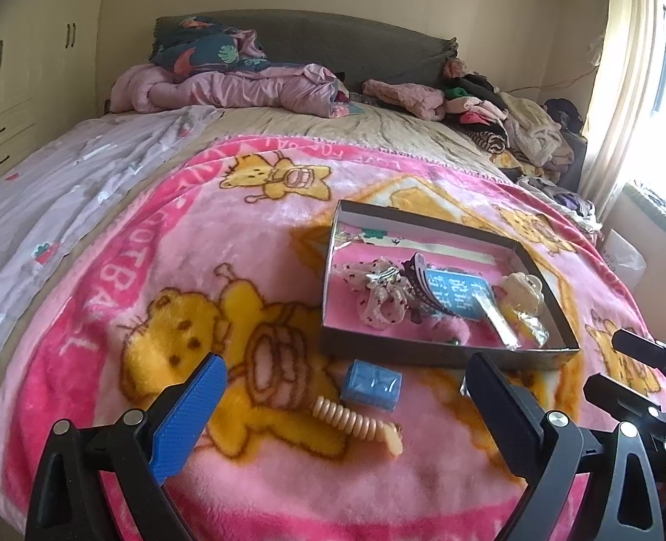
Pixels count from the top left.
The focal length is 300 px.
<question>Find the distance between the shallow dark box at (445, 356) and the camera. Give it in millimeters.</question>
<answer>244 mm</answer>
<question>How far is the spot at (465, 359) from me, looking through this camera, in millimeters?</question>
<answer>247 mm</answer>
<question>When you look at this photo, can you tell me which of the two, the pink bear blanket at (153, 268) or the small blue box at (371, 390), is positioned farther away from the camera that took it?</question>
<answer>the pink bear blanket</answer>
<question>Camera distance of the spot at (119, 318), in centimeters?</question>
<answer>22.9 cm</answer>
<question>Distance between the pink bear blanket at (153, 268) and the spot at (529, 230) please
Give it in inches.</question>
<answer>28.4 in</answer>
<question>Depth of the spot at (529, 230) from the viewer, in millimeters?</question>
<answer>571 mm</answer>
